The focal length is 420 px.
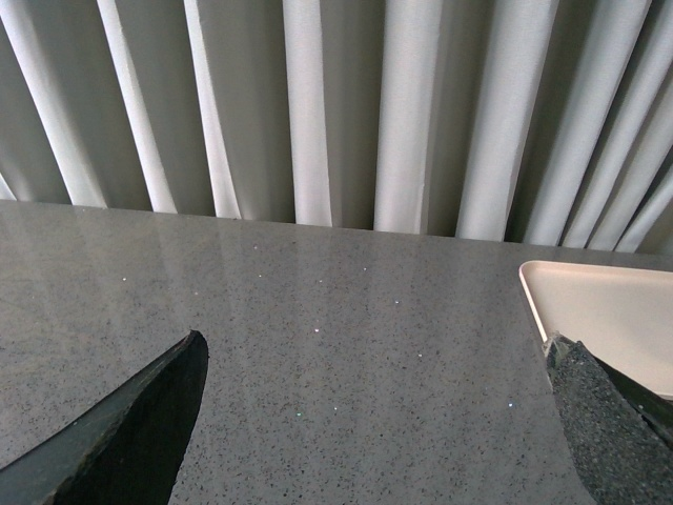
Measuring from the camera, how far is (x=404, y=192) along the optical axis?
2.072 feet

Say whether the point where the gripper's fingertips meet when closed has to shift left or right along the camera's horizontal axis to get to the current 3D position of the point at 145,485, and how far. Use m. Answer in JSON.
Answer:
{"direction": "left", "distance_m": 0.043}

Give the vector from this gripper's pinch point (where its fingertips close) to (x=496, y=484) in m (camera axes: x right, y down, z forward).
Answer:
(0.117, 0.154, 0.223)

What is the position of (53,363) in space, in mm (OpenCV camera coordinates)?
(-289, 107, 425)

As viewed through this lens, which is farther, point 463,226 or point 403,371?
point 463,226

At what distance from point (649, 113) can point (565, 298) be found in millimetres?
248

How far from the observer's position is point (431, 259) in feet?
1.986

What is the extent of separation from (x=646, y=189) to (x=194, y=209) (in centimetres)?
69.6

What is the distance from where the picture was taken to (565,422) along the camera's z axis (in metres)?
0.091

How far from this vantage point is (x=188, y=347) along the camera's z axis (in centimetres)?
9.0

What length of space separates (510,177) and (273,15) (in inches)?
15.36

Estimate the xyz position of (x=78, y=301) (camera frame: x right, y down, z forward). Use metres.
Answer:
(-0.316, 0.052, 0.512)

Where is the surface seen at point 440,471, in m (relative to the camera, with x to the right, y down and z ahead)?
(0.083, 0.170, 0.332)

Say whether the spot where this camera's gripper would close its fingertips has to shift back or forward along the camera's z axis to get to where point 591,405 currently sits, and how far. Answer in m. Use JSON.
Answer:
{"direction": "back", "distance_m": 0.020}

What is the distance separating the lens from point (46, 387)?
0.397 metres

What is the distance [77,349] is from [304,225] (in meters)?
0.368

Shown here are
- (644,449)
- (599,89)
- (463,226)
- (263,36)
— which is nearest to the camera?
(644,449)

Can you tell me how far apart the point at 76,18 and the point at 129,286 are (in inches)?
15.46

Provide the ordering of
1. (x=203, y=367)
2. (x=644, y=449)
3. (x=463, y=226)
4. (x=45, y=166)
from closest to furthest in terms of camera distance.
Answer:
1. (x=644, y=449)
2. (x=203, y=367)
3. (x=463, y=226)
4. (x=45, y=166)

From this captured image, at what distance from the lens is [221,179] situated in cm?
66.0

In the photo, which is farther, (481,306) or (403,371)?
(481,306)

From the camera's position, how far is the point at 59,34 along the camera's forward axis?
1.928 ft

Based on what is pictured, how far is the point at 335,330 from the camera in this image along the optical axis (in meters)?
0.469

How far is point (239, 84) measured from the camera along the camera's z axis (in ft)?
1.896

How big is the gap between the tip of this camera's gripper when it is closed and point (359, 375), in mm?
327

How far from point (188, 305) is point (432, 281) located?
0.311m
